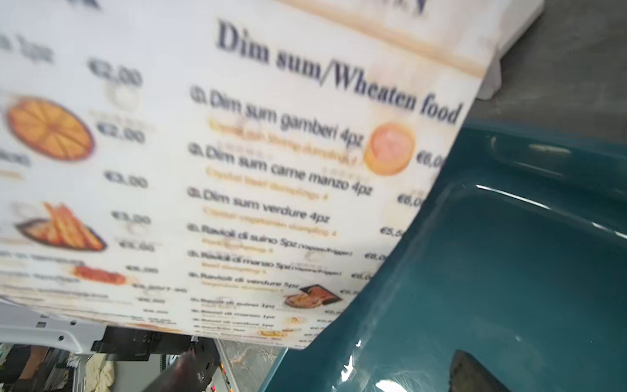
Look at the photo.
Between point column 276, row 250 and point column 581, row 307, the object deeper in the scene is point column 581, row 307.
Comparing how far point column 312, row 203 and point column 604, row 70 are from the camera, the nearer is point column 312, row 203.
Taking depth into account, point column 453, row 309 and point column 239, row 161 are 8.9 inches apart.
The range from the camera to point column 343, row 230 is 3.5 inches.
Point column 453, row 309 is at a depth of 9.0 inches.
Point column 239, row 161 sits 2.9 inches from the camera.
